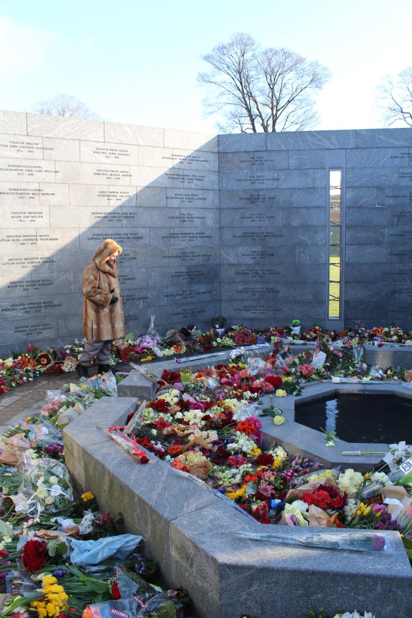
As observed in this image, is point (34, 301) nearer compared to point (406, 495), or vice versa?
point (406, 495)

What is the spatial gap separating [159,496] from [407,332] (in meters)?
7.99

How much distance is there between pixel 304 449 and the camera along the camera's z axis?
4.04 metres

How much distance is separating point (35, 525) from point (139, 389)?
207 centimetres

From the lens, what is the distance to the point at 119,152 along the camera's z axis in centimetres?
941

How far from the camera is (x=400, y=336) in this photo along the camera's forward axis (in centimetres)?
928

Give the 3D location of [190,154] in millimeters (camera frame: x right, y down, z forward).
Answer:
(-295, -3023, 10258)

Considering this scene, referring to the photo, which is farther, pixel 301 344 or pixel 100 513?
pixel 301 344

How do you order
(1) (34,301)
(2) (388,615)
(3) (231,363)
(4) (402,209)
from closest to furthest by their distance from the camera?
1. (2) (388,615)
2. (3) (231,363)
3. (1) (34,301)
4. (4) (402,209)

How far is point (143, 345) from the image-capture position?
29.9 feet

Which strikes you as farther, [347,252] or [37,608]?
[347,252]

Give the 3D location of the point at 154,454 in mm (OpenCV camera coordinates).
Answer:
(-402, 1138, 4117)

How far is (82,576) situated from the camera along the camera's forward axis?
2.81 m

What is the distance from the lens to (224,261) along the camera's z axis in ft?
35.5

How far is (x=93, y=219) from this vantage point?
915 cm

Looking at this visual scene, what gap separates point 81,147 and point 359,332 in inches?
237

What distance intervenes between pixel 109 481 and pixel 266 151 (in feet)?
27.3

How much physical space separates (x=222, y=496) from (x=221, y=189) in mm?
8350

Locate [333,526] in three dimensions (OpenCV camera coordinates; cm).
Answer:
(72, 123, 297)

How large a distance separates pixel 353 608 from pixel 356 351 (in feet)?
15.5

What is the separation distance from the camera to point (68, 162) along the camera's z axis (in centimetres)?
883

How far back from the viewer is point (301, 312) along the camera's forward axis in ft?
34.7

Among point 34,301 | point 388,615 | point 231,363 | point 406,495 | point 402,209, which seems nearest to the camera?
point 388,615
